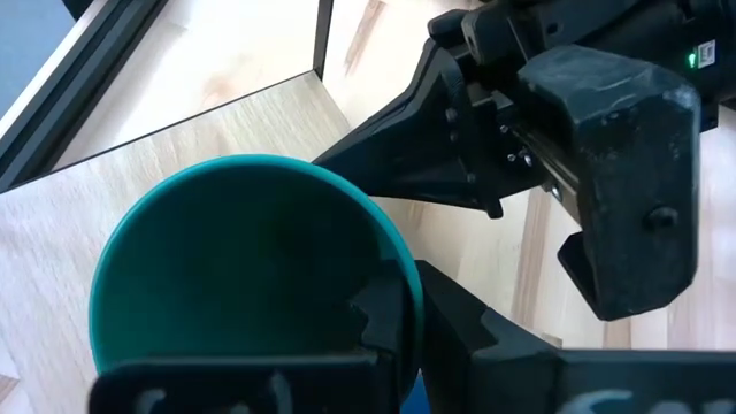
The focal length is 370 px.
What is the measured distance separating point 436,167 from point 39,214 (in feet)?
0.635

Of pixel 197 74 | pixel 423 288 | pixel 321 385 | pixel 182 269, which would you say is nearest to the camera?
pixel 321 385

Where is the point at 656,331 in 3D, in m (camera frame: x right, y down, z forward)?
(0.221, 0.094, 0.286)

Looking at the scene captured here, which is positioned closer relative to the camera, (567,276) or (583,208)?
(583,208)

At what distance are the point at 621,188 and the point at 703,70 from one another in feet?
0.295

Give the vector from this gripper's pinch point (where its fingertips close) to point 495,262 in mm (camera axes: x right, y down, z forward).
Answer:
(81, 19, 166)

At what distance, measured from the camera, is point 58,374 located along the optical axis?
0.165 metres

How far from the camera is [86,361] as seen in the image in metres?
0.169

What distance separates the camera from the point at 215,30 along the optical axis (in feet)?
0.923

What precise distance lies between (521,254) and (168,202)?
0.248 metres

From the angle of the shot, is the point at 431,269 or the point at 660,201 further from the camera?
the point at 431,269

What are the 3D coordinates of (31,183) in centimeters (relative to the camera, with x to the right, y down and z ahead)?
(-17.1, -1.4, 18.5)

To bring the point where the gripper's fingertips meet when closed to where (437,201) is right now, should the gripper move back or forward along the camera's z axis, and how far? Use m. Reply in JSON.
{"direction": "forward", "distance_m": 0.046}

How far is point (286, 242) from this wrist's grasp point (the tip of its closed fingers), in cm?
6.2

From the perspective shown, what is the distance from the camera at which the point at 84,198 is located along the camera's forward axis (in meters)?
0.188

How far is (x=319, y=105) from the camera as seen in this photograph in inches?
9.28

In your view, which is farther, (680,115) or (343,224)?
(343,224)

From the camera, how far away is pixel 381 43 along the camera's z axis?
0.313 m

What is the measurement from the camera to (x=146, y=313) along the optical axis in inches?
4.32

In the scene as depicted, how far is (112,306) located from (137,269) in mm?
12

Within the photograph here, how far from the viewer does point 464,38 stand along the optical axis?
16.3 cm

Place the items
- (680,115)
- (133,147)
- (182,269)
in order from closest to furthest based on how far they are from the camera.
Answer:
(680,115), (182,269), (133,147)

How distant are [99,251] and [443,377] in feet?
0.614

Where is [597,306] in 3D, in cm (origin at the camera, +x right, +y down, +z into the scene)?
(5.2, 2.2, 8.5)

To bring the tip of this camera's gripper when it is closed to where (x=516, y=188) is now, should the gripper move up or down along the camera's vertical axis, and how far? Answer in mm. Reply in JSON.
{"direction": "up", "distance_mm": 28}

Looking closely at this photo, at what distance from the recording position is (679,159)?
65mm

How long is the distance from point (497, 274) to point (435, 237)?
53 mm
